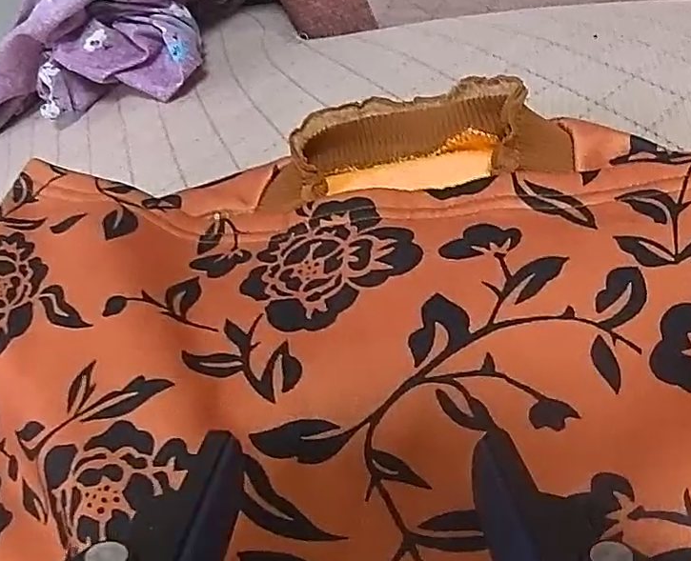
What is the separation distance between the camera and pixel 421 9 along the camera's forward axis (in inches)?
17.25

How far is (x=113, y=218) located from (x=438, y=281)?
17.0cm

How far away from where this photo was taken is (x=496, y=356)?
0.592 feet

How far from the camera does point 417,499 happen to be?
6.26 inches

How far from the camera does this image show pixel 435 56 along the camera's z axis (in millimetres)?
373

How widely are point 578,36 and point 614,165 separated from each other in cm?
15.6

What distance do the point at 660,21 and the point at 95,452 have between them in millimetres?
396

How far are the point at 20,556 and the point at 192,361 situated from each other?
104 mm

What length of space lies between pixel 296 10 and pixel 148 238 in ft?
1.041

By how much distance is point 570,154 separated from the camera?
0.238m

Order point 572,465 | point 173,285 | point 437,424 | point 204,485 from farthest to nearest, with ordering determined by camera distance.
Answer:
1. point 173,285
2. point 437,424
3. point 572,465
4. point 204,485

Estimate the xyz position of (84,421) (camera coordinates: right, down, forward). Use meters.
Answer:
(-0.094, 0.050, 0.191)

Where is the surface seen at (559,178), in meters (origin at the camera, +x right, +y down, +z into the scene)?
(0.088, -0.042, 0.227)

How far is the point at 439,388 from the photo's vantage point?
0.179 meters

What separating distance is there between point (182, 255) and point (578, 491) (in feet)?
0.671

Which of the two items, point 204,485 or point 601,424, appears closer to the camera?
point 204,485

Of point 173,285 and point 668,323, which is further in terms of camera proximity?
point 173,285

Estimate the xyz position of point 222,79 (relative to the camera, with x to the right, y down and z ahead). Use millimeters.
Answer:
(-102, -167, 460)

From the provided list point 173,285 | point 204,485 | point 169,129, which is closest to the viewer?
point 204,485

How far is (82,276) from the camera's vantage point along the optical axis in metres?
0.247

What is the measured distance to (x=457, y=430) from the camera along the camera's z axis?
0.168 metres

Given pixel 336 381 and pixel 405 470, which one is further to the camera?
pixel 336 381

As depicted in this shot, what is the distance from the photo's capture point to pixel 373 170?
283 mm
